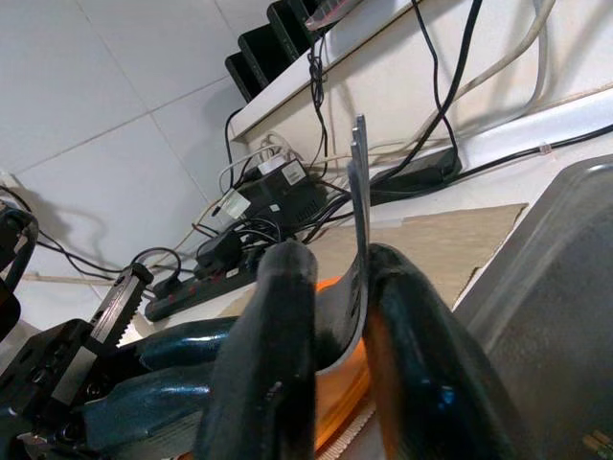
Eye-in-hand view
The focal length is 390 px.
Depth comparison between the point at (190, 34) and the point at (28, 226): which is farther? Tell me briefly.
The point at (190, 34) is the farther one.

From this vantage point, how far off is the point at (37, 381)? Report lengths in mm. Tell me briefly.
Its depth is about 123 millimeters.

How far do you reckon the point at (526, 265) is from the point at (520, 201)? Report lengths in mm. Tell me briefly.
About 102 millimeters apart.

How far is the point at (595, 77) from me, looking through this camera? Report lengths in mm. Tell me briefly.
Somewhere near 367 millimeters.

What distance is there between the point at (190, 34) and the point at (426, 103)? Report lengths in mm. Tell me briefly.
My estimate is 622 millimeters.

